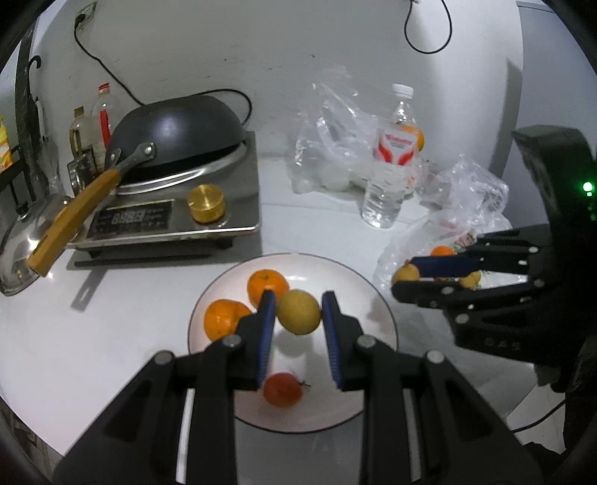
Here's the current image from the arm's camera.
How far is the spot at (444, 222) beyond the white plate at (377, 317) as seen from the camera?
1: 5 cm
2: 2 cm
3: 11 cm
3
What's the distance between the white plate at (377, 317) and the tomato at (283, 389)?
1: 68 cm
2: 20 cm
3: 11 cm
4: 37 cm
3
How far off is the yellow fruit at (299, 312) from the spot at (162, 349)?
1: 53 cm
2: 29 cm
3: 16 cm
3
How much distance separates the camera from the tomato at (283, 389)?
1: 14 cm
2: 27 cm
1
